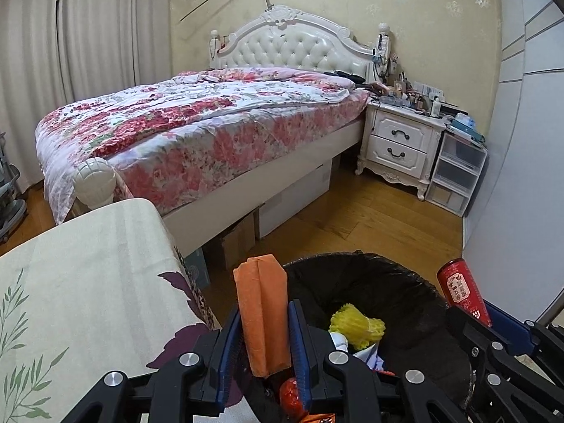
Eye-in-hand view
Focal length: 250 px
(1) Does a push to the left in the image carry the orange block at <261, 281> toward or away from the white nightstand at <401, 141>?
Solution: Away from
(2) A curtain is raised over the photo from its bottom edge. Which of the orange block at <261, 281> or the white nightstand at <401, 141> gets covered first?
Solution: The orange block
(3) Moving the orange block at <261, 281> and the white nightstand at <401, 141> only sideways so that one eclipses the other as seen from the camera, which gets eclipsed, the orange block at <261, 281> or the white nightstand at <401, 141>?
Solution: The white nightstand
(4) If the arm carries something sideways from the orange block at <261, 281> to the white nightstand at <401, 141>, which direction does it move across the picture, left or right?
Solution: Right
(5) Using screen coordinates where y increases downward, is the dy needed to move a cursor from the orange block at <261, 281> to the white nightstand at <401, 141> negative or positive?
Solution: Negative
